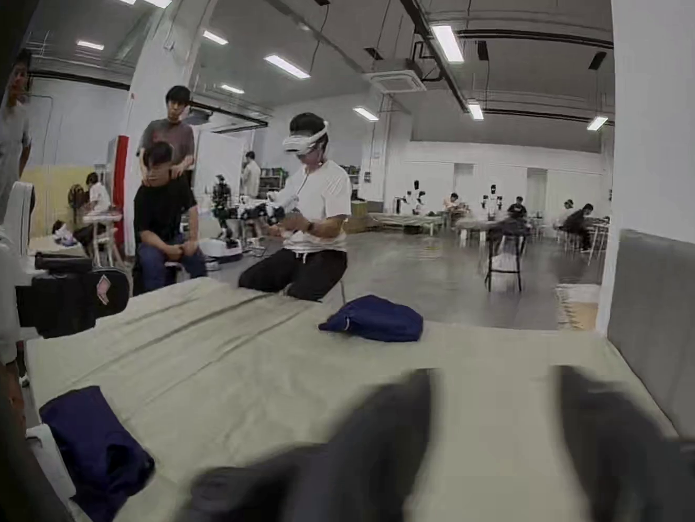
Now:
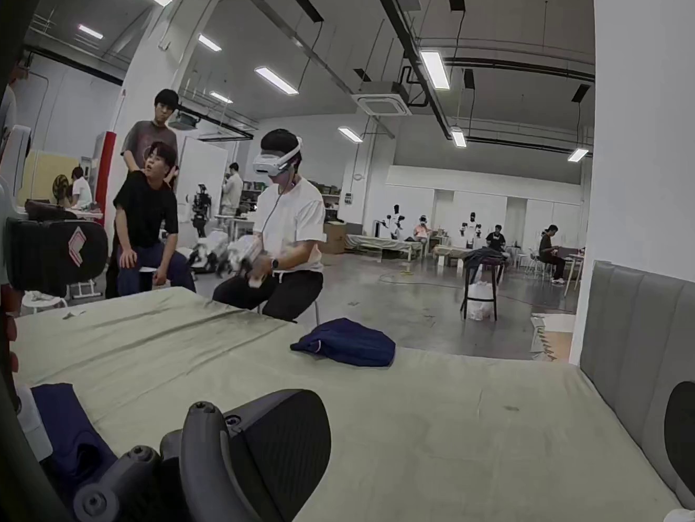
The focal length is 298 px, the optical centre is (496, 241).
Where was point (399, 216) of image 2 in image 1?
[419, 191]
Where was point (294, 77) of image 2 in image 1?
[304, 61]
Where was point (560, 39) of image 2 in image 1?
[574, 7]
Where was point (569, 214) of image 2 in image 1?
[591, 183]
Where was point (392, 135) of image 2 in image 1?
[408, 112]
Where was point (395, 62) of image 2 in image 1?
[407, 38]
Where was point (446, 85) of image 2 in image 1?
[460, 58]
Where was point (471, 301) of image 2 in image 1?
[495, 273]
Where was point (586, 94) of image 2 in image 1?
[603, 62]
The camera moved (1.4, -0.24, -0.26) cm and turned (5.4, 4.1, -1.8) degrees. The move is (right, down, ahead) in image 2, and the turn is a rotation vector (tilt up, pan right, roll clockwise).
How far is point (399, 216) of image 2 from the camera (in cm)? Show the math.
Same point in image 1: (419, 191)
Lens distortion: small
With the camera's turn undone = (419, 191) rotated by (-5.4, -4.1, 1.8) degrees = (398, 216)
Disparity in x = 398 - 399 = -1 px, too small to triangulate
Depth ≈ 875.4 cm
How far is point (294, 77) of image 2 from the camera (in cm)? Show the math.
Same point in image 1: (304, 61)
Lens distortion: too large to triangulate
Depth ≈ 696.1 cm
